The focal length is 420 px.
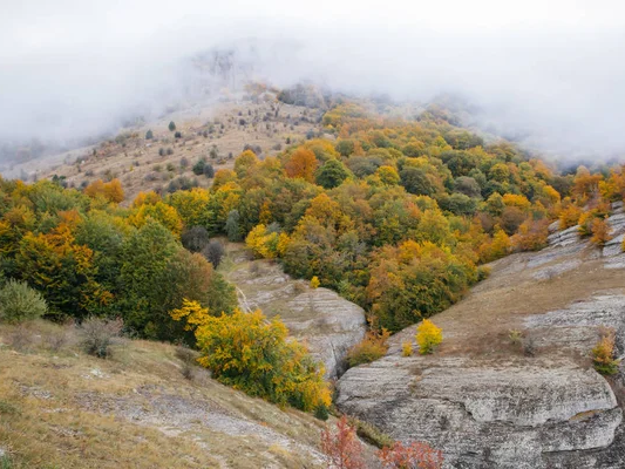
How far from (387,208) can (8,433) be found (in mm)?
60080

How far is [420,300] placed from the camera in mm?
48498

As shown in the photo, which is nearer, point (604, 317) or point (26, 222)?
point (604, 317)

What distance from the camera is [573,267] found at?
4558cm

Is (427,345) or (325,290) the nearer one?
(427,345)

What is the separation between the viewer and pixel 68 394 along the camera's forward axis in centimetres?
1882

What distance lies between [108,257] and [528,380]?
128 ft

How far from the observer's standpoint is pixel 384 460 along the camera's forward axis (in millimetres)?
19317

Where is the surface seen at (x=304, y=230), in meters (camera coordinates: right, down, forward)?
(-1.17, -0.60, 62.39)

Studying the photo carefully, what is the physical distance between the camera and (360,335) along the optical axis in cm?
4693

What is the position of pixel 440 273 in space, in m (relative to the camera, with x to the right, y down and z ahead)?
(15.11, 4.64, 49.56)

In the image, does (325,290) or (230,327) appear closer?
(230,327)

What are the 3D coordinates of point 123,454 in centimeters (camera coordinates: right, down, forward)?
(-613, 716, 1402)

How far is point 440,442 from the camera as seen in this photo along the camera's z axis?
2891cm

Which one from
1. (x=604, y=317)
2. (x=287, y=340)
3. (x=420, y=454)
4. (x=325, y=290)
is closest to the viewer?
(x=420, y=454)

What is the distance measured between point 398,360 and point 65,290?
31863 millimetres

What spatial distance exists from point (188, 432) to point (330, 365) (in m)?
23.9

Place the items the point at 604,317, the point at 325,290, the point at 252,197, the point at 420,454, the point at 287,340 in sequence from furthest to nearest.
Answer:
the point at 252,197, the point at 325,290, the point at 287,340, the point at 604,317, the point at 420,454

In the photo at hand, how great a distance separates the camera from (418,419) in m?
31.0

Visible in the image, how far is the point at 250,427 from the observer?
2230cm

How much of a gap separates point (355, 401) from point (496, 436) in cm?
1142

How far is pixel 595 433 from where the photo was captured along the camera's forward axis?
2631cm

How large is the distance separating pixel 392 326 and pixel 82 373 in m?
33.4
